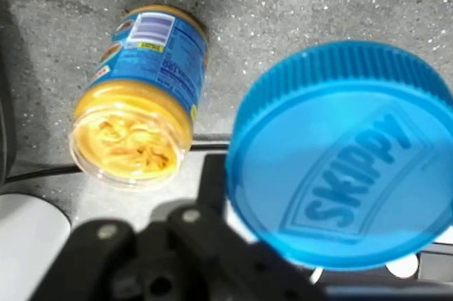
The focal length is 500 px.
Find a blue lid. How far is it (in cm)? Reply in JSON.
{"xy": [352, 156], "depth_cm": 14.2}
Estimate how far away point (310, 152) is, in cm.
14.2
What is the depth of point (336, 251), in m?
0.16
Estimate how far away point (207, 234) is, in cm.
11.1
